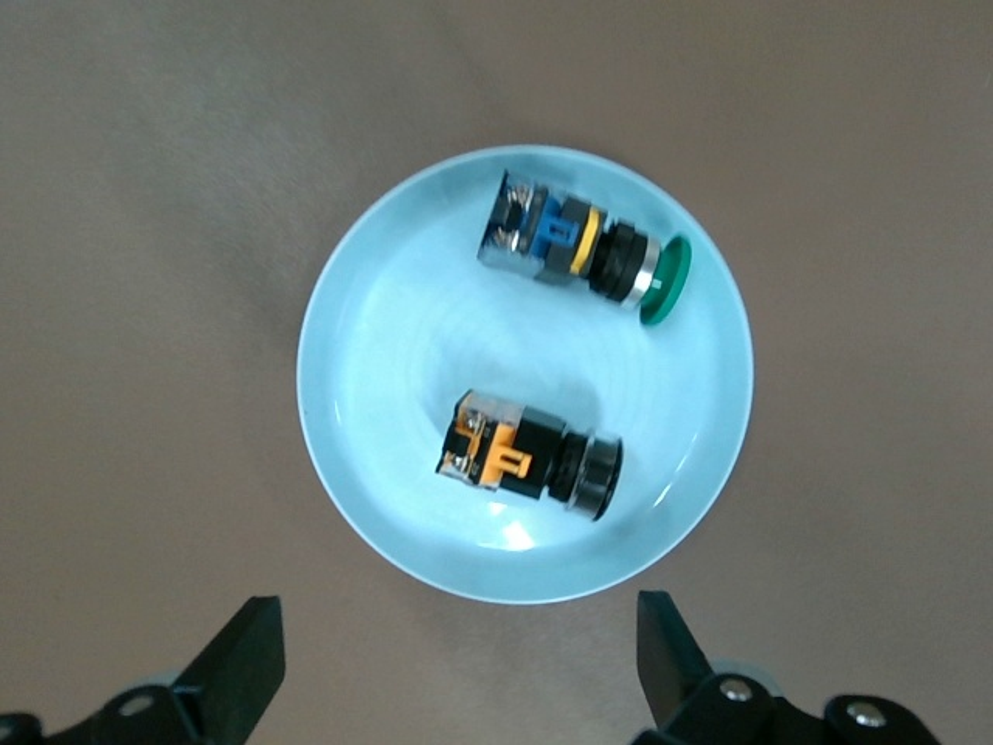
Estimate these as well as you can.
Do I correct left or right to get aligned with the light blue plate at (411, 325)? left
Compute the up-down displacement of the light blue plate from the gripper's pointing axis in the tool frame. (Unit: centimeters) up: 7.7 cm
